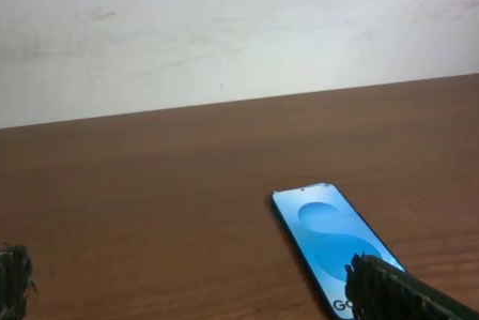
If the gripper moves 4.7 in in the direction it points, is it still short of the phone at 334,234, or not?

Yes.

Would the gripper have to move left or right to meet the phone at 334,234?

The phone at 334,234 is positioned to the gripper's right.

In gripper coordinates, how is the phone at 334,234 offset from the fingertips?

It's 5.1 in right, 5.7 in down and 7.3 in forward.

